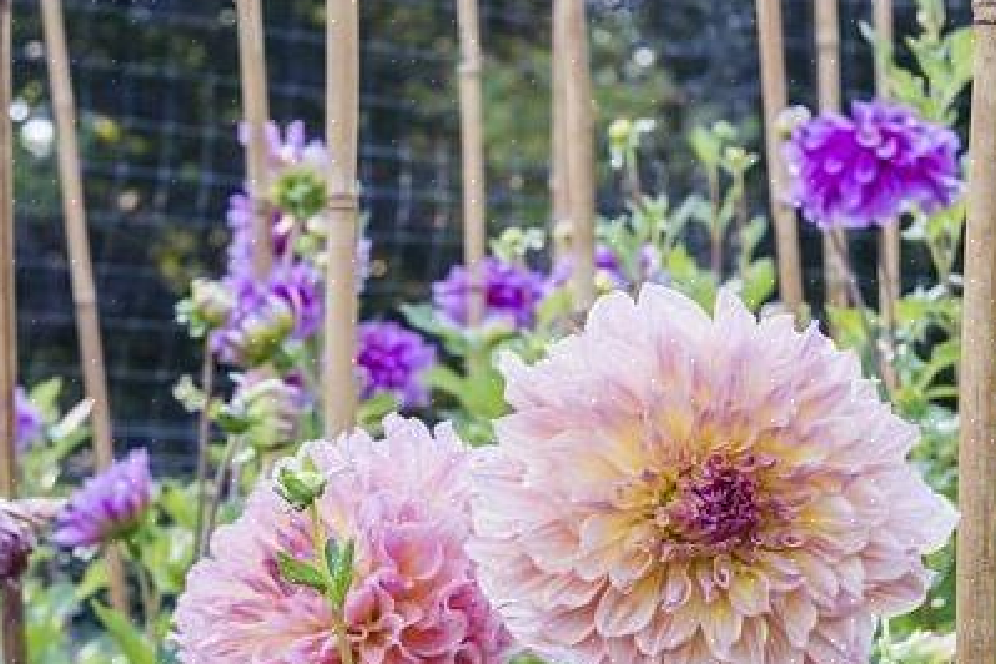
distance from camera to the wooden support pole at pixel x=78, y=230? Report lengths in feet. Return JSON.
Answer: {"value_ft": 8.7}
